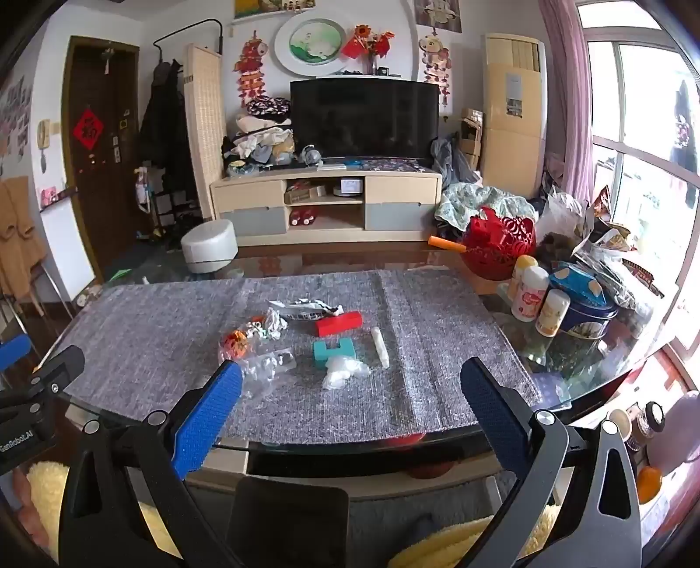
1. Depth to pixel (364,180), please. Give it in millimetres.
1567 millimetres
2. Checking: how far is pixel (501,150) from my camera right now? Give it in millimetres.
1527 millimetres
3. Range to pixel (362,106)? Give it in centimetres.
163.7 centimetres
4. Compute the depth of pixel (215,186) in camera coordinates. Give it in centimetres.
151.4 centimetres
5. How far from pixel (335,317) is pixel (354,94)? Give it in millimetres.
1839 millimetres
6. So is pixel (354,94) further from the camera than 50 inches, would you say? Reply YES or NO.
YES
